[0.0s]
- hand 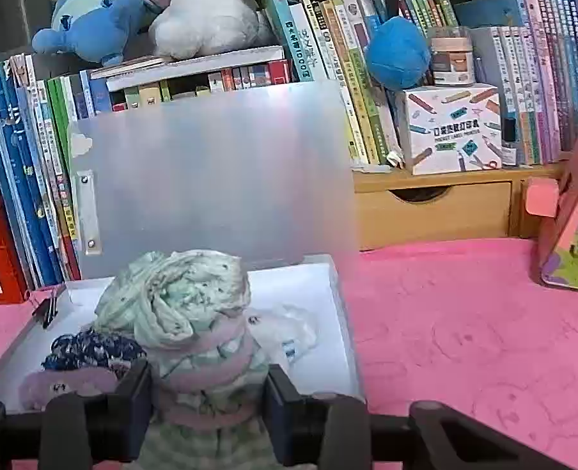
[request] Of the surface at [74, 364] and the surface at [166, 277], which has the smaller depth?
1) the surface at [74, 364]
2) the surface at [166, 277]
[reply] 2
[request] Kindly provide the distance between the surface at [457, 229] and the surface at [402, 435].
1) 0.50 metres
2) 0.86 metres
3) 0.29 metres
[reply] 1
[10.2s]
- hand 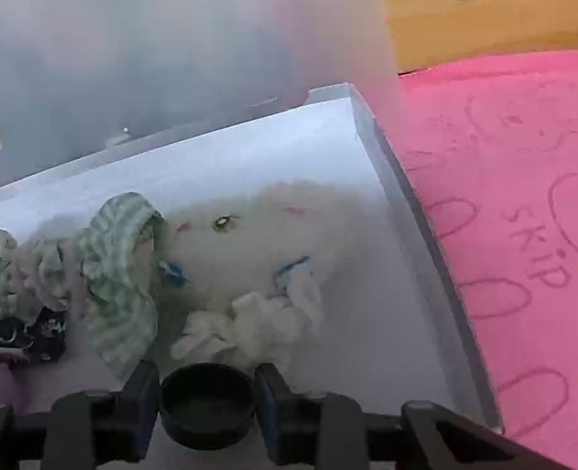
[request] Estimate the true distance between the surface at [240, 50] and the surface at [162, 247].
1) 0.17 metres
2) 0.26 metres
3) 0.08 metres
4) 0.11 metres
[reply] 1
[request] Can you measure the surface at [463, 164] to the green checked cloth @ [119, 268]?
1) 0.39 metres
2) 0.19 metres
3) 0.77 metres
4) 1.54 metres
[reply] 2
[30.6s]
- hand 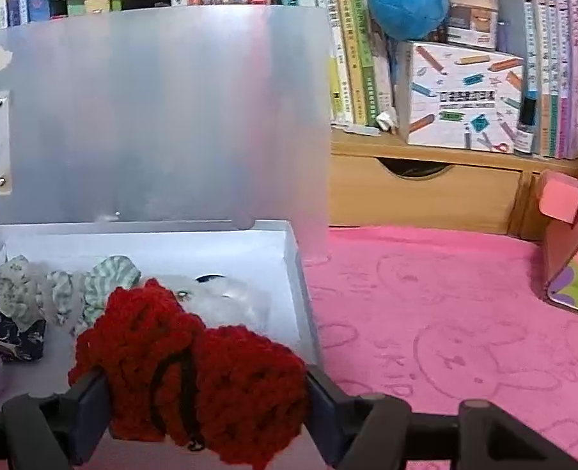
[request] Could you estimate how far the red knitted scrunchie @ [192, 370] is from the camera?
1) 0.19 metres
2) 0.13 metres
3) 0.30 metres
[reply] 2
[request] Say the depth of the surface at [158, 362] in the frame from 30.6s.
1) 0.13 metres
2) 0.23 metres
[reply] 1
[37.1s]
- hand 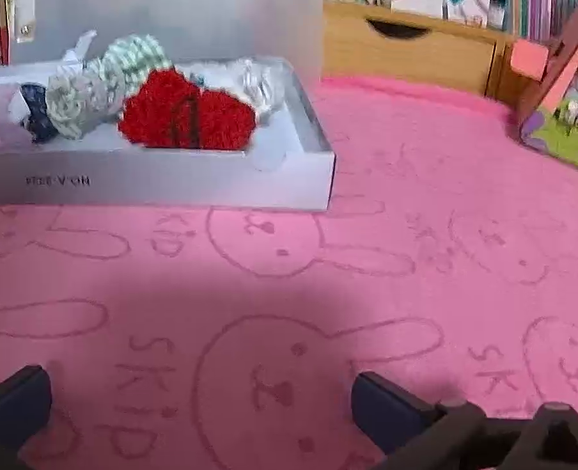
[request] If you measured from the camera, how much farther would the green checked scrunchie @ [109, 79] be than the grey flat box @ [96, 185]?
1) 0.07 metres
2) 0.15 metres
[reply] 1
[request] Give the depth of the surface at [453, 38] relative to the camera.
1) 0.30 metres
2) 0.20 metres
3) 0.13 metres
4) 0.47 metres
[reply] 4
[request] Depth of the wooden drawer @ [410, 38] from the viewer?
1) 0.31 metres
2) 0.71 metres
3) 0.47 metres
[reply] 3
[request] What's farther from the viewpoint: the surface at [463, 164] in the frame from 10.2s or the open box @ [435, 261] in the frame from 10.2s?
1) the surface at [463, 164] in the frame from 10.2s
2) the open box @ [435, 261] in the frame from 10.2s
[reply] 1
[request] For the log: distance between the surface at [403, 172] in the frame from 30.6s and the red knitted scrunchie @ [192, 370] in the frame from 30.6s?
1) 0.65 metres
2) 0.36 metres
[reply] 2
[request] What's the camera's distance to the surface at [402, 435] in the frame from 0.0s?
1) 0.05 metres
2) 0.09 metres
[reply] 2
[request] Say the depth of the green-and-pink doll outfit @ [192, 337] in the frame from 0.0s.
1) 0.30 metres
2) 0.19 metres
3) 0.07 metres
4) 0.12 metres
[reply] 4
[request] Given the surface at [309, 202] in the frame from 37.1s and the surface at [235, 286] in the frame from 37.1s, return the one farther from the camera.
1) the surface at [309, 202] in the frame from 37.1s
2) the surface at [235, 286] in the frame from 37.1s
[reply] 1
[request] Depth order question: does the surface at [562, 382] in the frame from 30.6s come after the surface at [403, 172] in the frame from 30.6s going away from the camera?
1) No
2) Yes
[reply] 1
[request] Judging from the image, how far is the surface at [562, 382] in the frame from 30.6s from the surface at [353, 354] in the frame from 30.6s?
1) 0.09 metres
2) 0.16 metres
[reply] 2
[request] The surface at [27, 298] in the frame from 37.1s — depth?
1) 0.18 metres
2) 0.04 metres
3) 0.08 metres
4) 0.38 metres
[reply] 1
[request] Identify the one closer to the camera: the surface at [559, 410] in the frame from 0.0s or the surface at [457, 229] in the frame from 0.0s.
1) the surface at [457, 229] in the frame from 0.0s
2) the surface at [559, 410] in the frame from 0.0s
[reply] 2
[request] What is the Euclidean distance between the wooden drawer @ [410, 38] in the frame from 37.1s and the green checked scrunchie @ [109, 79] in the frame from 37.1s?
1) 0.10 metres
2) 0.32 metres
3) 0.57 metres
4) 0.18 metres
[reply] 2
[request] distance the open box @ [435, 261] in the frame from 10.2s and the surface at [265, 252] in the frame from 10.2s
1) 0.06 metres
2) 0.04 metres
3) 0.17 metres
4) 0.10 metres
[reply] 1
